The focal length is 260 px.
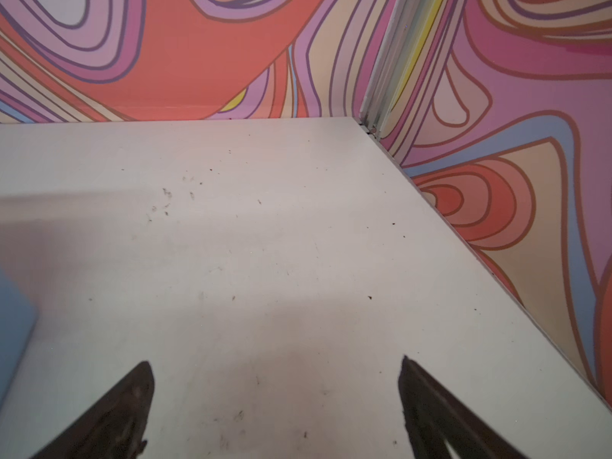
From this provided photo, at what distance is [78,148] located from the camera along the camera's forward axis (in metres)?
0.28

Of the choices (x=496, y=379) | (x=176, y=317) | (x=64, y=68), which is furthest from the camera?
(x=64, y=68)

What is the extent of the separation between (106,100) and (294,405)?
44.1 centimetres

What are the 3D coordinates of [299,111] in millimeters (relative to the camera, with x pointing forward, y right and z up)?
(462, -15, 198)

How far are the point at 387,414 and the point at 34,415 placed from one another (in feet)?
0.70

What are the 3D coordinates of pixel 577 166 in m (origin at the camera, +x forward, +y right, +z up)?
(0.268, 0.242, 0.054)

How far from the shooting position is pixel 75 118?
340mm

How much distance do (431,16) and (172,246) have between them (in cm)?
45.3

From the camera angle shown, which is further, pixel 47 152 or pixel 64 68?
pixel 64 68

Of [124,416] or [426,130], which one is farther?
[426,130]

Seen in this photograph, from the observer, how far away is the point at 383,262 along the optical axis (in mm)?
259

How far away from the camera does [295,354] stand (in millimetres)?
184

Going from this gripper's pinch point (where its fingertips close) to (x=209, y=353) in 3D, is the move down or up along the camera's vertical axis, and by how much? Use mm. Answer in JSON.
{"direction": "down", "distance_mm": 31}

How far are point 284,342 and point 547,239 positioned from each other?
28.6cm

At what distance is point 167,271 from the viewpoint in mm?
204

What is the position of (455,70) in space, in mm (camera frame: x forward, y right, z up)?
(364, 192, 194)

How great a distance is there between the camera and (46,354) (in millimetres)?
147

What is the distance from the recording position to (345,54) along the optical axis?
42.7 centimetres

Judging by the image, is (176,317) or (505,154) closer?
(176,317)

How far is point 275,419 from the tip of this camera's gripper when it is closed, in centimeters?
8.7

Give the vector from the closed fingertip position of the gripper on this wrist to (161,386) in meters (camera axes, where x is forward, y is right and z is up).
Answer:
(0.059, -0.078, -0.043)

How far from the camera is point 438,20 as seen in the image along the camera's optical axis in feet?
1.25

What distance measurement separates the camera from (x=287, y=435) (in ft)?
0.50

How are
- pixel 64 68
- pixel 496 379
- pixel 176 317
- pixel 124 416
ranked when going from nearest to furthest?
pixel 124 416 < pixel 176 317 < pixel 496 379 < pixel 64 68

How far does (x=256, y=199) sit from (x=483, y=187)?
280 mm

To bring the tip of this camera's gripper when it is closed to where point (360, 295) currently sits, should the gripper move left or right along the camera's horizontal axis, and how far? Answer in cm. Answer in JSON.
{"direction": "right", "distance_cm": 5.9}

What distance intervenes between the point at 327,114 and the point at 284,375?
431mm
